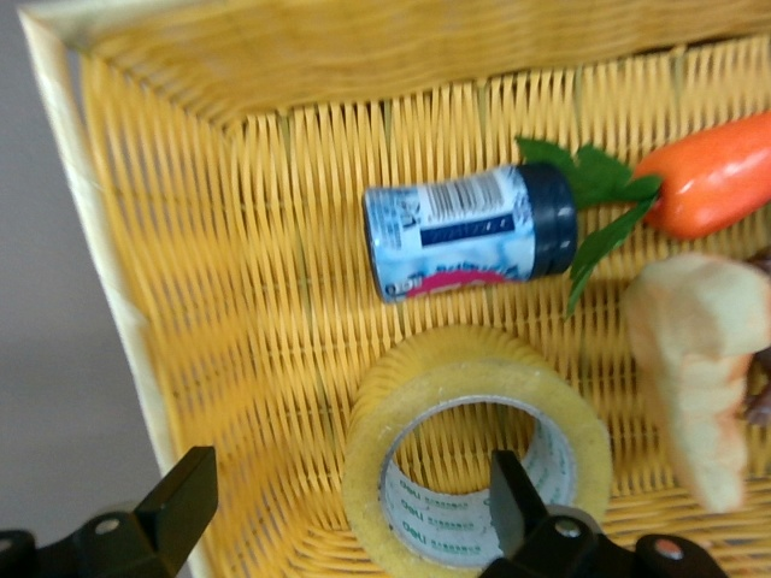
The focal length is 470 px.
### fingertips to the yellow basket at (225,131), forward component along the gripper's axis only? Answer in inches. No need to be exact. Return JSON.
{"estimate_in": 2}

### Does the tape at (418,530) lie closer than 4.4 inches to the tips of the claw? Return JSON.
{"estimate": true}

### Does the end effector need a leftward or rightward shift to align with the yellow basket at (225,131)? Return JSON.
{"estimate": "left"}

